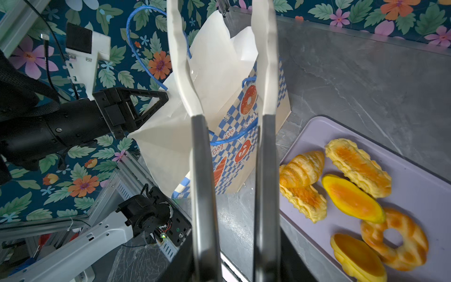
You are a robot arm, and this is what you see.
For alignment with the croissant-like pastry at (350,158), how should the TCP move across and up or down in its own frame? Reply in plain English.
In the tool frame, pointing the fingers straight at the croissant-like pastry at (350,158) calls for a shift of 0.263 m to the right and 0.116 m down.
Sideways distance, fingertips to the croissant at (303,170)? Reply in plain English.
For the croissant at (303,170): 0.154 m to the right.
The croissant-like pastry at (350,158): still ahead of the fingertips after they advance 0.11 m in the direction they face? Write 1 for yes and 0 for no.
1
